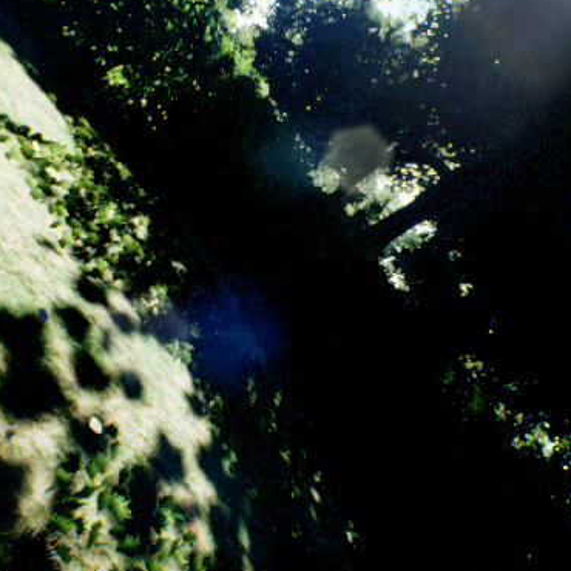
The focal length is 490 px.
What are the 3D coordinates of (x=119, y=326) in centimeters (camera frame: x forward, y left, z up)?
(359, 122, -28)

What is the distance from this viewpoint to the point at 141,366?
354 centimetres

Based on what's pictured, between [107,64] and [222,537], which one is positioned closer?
[222,537]

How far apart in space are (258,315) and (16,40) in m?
5.21

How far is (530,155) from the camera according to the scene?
104 feet

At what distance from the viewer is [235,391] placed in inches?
190

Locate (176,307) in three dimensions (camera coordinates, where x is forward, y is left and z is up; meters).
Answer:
(4.78, 1.07, -0.20)

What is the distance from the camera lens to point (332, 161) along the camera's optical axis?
6989 cm

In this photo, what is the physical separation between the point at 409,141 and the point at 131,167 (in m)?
34.8

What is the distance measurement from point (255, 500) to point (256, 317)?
4.55 metres

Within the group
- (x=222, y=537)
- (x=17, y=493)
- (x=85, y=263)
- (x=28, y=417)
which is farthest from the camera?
(x=85, y=263)

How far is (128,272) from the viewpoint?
4351mm

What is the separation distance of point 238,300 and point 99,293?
4.28 meters

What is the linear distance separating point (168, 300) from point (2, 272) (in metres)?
2.26

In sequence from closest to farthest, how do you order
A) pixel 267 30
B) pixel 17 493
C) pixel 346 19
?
pixel 17 493
pixel 346 19
pixel 267 30

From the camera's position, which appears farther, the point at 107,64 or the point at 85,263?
the point at 107,64

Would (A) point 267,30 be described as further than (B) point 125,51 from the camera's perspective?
Yes

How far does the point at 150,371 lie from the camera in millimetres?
3631

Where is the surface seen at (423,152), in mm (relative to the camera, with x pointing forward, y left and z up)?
(42218, -11814, 11681)

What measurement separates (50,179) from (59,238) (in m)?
0.64

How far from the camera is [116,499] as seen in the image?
7.94 ft

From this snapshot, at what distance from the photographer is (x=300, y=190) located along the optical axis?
1036 cm

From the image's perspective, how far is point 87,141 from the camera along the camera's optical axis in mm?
5354
